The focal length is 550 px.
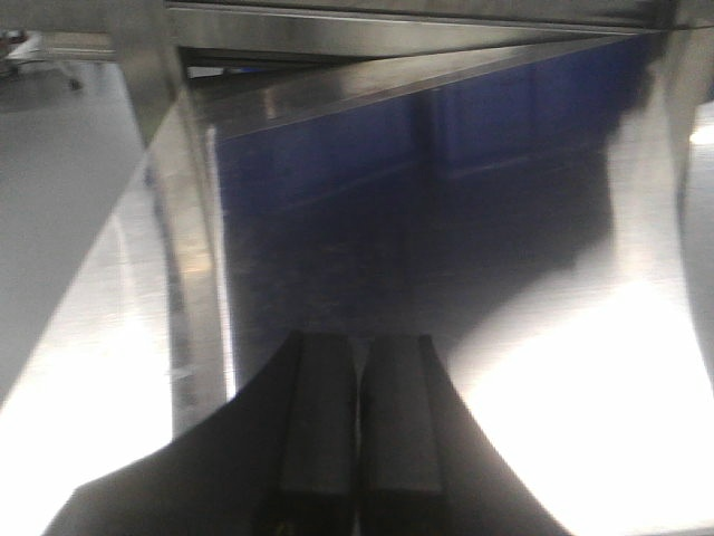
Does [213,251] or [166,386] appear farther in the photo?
[213,251]

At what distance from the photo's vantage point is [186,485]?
6.4 cm

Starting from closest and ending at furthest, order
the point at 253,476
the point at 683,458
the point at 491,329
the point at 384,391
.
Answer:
the point at 253,476
the point at 384,391
the point at 683,458
the point at 491,329

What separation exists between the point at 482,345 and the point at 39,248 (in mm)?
1593

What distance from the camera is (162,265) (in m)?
0.338

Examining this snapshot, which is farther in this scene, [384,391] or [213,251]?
[213,251]

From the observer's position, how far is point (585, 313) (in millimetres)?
297

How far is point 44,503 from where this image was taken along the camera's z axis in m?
0.204

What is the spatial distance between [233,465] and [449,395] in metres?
0.037

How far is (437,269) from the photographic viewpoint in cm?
35.2

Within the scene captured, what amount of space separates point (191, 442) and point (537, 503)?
0.044 m

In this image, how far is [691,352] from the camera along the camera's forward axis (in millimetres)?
267

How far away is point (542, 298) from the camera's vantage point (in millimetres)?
310

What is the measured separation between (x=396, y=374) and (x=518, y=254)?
28.2cm

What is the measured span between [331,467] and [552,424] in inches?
7.85

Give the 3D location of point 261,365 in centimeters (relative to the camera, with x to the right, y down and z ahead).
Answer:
(-4.2, 6.2, 27.8)

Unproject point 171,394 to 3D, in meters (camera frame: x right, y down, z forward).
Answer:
(-0.078, 0.068, 0.249)

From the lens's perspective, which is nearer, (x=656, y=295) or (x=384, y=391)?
(x=384, y=391)

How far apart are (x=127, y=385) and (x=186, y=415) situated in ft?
0.110

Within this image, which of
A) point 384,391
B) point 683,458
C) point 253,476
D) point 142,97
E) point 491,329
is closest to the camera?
point 253,476

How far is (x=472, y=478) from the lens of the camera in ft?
0.229

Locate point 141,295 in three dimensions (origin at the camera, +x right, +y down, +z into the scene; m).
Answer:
(-0.113, 0.029, 0.308)

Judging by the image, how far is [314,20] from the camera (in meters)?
0.706
